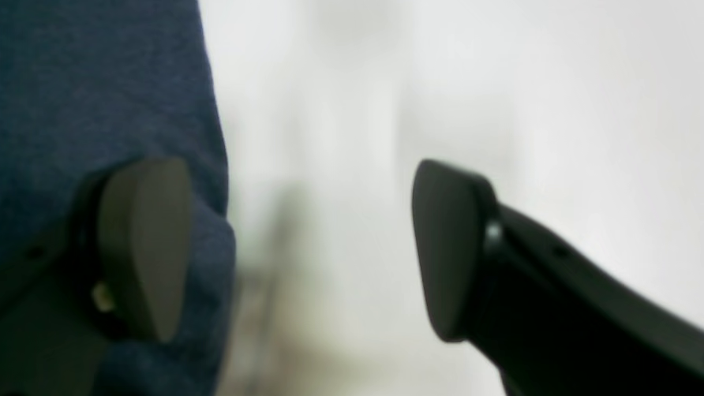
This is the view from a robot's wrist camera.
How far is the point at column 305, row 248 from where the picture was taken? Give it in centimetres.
18.8 centimetres or so.
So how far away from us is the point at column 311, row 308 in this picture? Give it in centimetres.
18.5 centimetres from the camera.
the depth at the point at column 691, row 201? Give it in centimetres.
Around 21.5 centimetres.
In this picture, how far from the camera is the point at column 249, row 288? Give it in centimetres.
Approximately 18.3 centimetres.
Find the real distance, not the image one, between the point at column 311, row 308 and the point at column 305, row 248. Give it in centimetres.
About 2.6 centimetres apart.
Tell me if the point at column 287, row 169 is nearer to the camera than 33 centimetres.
yes
